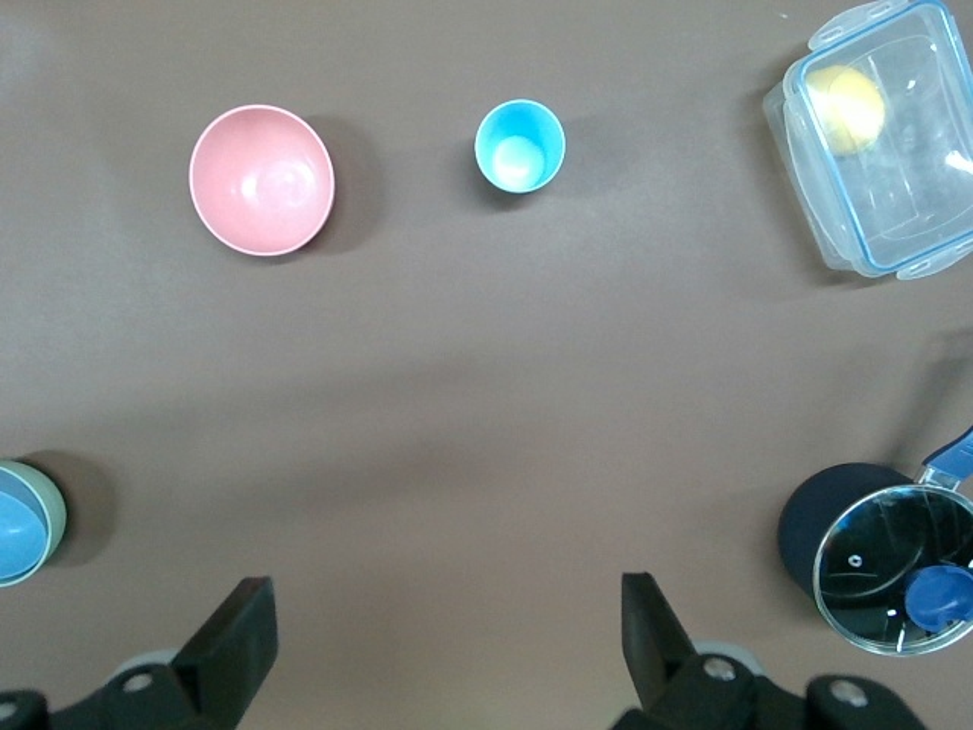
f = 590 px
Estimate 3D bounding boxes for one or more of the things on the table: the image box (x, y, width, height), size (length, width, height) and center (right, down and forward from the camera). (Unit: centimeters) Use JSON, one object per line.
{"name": "blue cup", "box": [474, 99, 92, 94], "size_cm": [8.2, 7.7, 3.9], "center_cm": [3.2, -20.6, 56.1]}
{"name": "pink bowl", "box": [189, 105, 145, 151], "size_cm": [13.5, 13.2, 3.4], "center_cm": [-21.6, -17.8, 57.6]}

